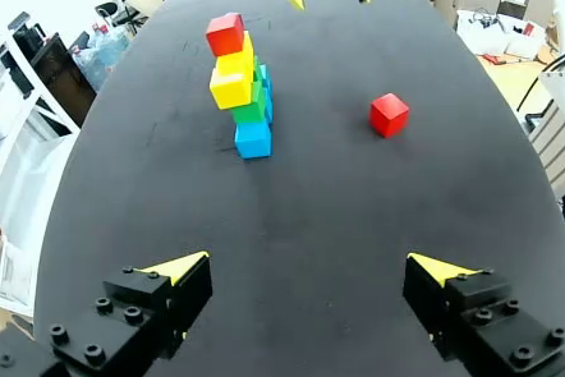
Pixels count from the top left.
Tell me if the loose red cube would slide into a 10 centimeters opening without touching the sides. Answer yes or no.
Answer: yes
